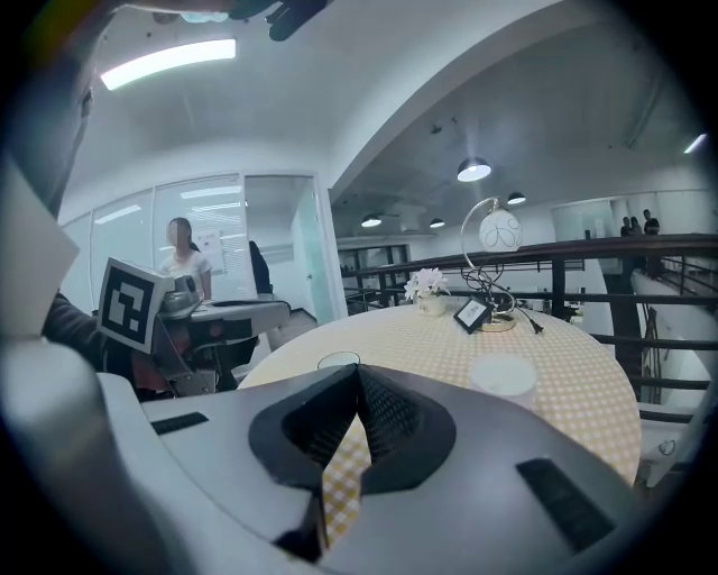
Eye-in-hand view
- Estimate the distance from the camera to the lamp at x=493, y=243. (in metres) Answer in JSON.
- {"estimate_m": 0.40}
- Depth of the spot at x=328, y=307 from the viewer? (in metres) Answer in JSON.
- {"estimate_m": 2.24}
